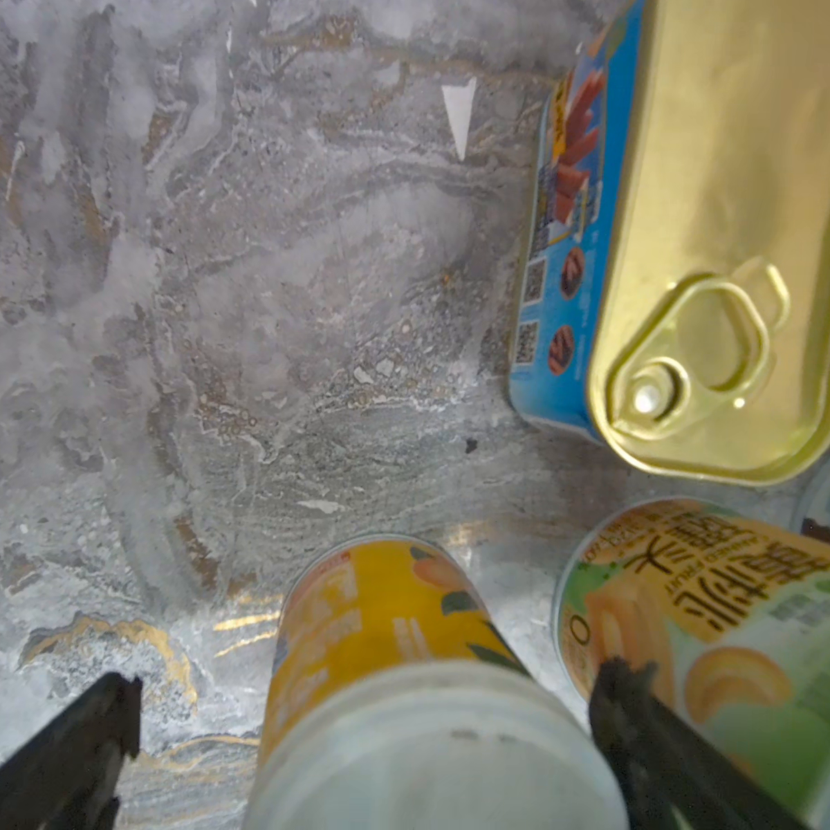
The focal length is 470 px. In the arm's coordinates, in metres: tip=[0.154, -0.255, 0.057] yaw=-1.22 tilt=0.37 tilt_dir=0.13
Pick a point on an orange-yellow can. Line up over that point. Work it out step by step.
Orange-yellow can: pixel (398, 631)
Going straight down, the gripper lands at: (354, 698)
Error right in the image ≈ 0.008 m
Error up in the image ≈ 0.015 m
Image right, in the arm's axes = (cos(yaw), sin(yaw)) = (cos(-1.22), sin(-1.22)) = (0.344, -0.939)
Image up, in the arm's axes = (-sin(yaw), cos(yaw)) = (0.939, 0.344)
Move = error right × image right + error up × image up = 0.008 × (0.344, -0.939) + 0.015 × (0.939, 0.344) = (0.017, -0.002) m
Target = tip + move = (0.154, -0.255) + (0.017, -0.002) = (0.171, -0.257) m
Length of the move = √(0.017² + (-0.002)²) = 0.017 m
Lined up before the move (within 0.02 m)? 0.017 < 0.02, so yes
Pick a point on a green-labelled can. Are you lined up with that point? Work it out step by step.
Green-labelled can: pixel (785, 631)
Going straight down, the gripper lands at: (354, 698)
Error right in the image ≈ 0.080 m
Error up in the image ≈ 0.015 m
Image right, in the arm's axes = (cos(yaw), sin(yaw)) = (cos(-1.22), sin(-1.22)) = (0.344, -0.939)
Image up, in the arm's axes = (-sin(yaw), cos(yaw)) = (0.939, 0.344)
Move = error right × image right + error up × image up = 0.080 × (0.344, -0.939) + 0.015 × (0.939, 0.344) = (0.042, -0.070) m
Target = tip + move = (0.154, -0.255) + (0.042, -0.070) = (0.196, -0.325) m
Length of the move = √(0.042² + (-0.070)²) = 0.082 m
Lined up (within 0.02 m)? 0.082 ≥ 0.02, so no
